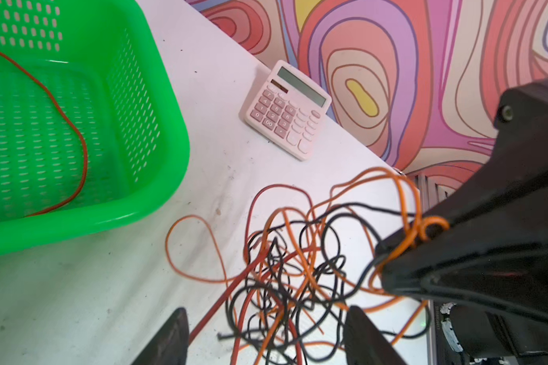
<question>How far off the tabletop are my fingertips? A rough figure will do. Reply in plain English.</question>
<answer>The tips are 172 mm up.</answer>
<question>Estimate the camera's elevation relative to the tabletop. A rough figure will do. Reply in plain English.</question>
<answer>It's 267 mm up.</answer>
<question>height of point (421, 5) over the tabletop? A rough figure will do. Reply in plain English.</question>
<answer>It's 211 mm up.</answer>
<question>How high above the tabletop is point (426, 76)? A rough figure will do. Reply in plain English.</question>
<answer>It's 143 mm up.</answer>
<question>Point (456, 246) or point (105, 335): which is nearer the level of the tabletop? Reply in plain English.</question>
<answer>Point (105, 335) is lower.</answer>
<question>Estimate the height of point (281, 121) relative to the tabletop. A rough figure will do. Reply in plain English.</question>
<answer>It's 17 mm up.</answer>
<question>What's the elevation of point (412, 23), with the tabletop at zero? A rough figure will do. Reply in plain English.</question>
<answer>It's 186 mm up.</answer>
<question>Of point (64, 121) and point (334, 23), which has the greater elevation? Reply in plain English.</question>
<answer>It's point (334, 23).</answer>
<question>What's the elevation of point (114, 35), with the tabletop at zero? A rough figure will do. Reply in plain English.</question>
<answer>Its height is 66 mm.</answer>
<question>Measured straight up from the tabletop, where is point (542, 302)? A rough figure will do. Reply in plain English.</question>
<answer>Its height is 220 mm.</answer>
